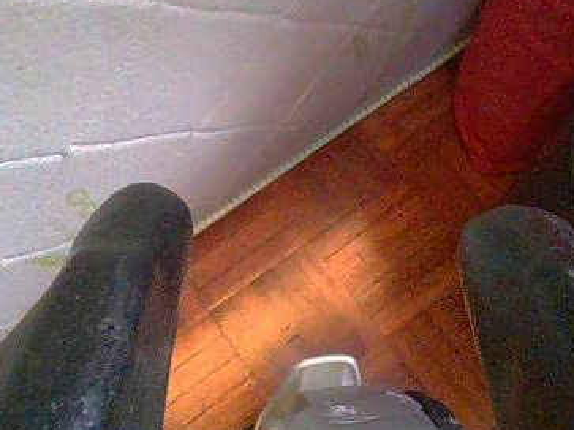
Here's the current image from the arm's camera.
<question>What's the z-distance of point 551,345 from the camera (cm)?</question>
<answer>Looks like 7.3 centimeters.</answer>
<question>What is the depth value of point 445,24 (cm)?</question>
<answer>60.2 centimeters from the camera.</answer>
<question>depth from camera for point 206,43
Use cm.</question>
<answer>Approximately 34.4 centimeters.</answer>
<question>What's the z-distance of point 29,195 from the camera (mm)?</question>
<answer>It's about 354 millimeters away.</answer>
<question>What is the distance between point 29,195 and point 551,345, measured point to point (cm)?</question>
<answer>About 33.2 centimeters apart.</answer>
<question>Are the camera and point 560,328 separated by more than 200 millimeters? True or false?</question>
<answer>False</answer>
